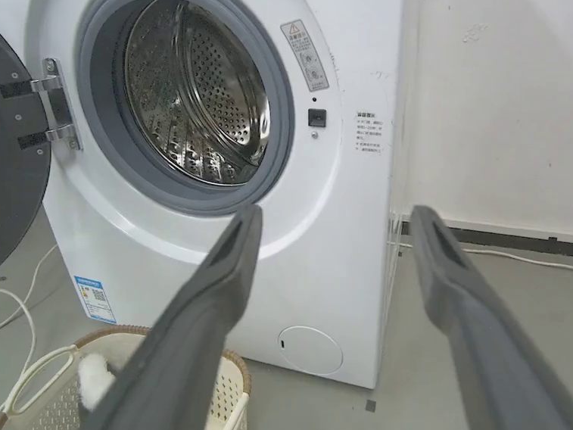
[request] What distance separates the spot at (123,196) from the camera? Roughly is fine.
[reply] I'd say 64 centimetres.
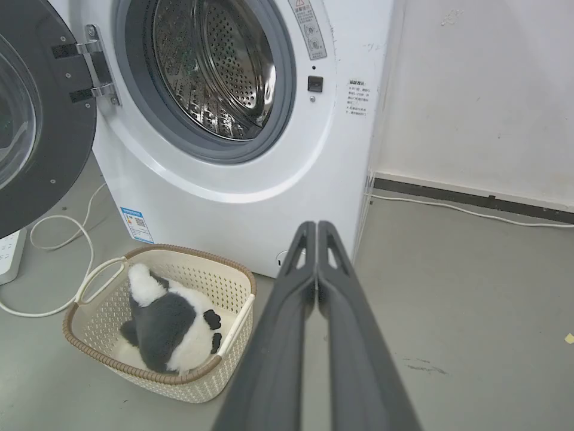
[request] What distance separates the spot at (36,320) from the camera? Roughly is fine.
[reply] I'd say 68 centimetres.
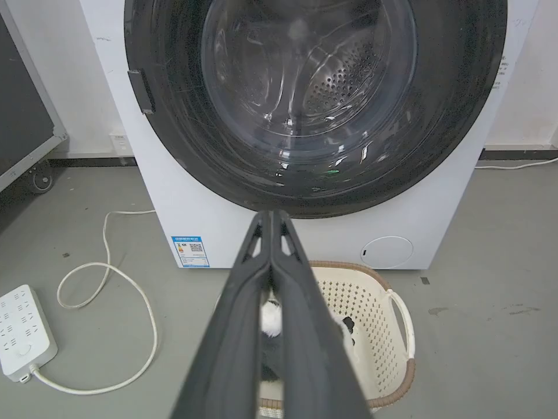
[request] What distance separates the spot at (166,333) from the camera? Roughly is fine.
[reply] I'd say 61 centimetres.
